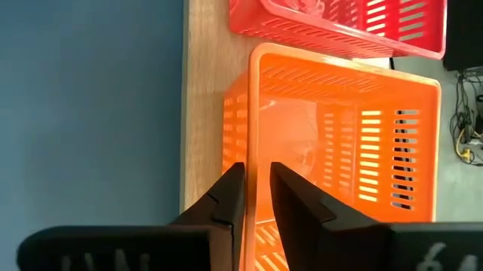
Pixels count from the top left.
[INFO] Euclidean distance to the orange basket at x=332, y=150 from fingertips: 12.1 cm
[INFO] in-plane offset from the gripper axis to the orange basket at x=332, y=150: right 6.7 cm, down 3.1 cm
